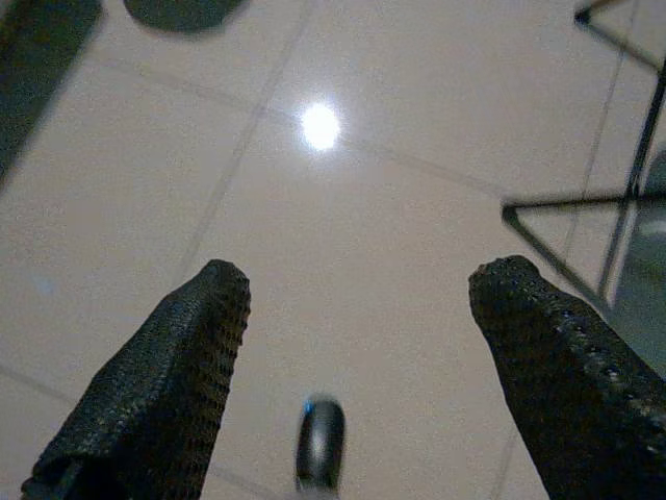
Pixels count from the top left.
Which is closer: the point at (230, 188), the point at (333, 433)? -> The point at (333, 433), by the look of it.
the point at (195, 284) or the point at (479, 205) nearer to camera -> The point at (195, 284) is in front.
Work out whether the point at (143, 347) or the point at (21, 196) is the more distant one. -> That's the point at (21, 196).
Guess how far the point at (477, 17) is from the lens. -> Its depth is about 833 millimetres.
